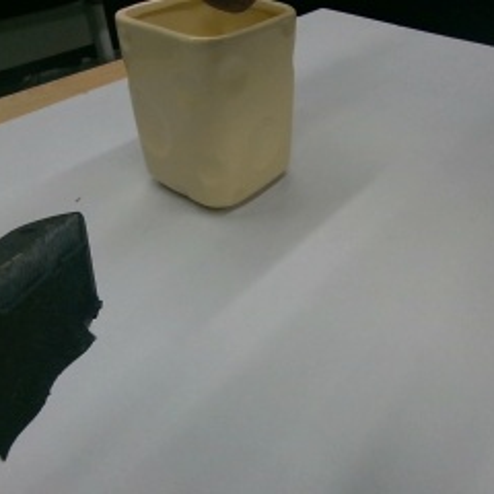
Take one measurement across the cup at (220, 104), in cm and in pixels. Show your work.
True span ≈ 9.9 cm
Opposite edges: (132, 104), (293, 104)
Apparent span = 293 − 132 = 161 px
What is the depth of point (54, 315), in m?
0.075
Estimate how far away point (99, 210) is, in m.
0.293
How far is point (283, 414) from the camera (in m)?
0.189
